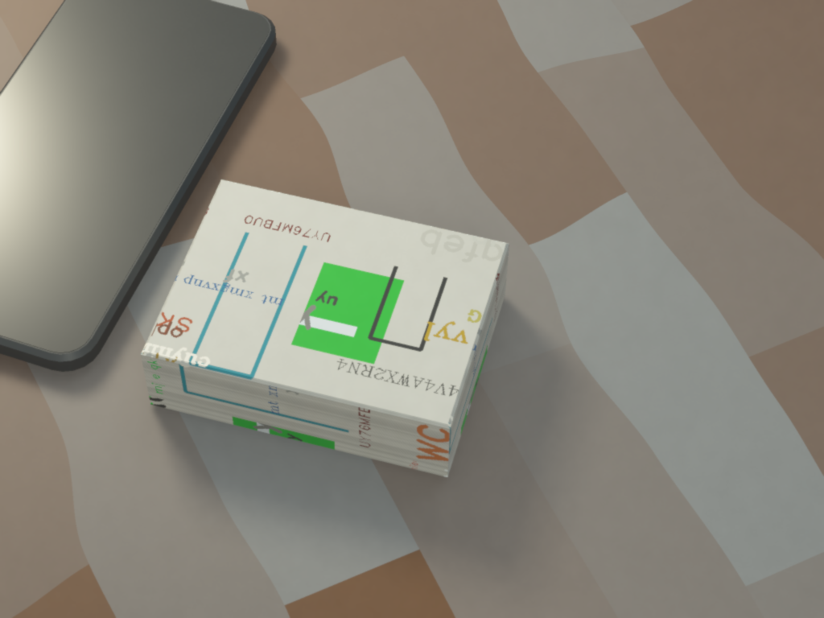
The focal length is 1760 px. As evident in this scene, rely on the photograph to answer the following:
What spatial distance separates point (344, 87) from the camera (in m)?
0.58

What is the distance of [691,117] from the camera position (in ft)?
1.88

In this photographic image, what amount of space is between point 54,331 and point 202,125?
8.9cm

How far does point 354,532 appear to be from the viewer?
1.574 ft

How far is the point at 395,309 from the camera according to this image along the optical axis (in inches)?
19.38

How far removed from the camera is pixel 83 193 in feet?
1.77

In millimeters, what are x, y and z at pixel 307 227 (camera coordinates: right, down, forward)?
(-30, -24, 510)

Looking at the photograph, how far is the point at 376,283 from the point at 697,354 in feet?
0.32

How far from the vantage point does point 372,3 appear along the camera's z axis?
60.3cm

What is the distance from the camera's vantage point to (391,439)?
0.48 meters

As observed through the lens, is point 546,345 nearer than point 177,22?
Yes

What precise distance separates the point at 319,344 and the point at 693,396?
0.11 m

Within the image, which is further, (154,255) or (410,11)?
(410,11)

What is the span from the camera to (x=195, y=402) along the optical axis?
0.49 metres

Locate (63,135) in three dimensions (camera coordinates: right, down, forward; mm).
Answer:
(-109, -55, 555)

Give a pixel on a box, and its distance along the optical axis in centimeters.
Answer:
(328, 327), 48.8 centimeters

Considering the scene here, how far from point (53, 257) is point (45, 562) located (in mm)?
99

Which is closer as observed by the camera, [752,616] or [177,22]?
[752,616]
